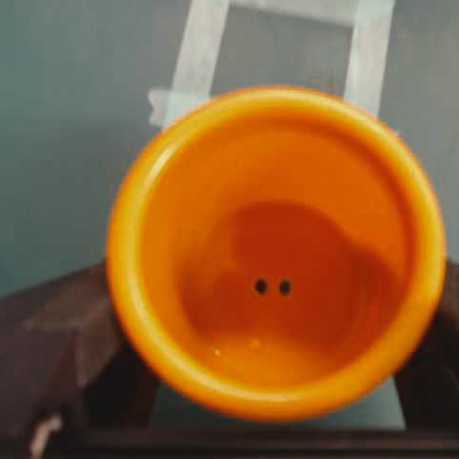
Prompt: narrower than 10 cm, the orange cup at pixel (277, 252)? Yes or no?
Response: Yes

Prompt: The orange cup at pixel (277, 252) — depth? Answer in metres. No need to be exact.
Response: 0.15 m

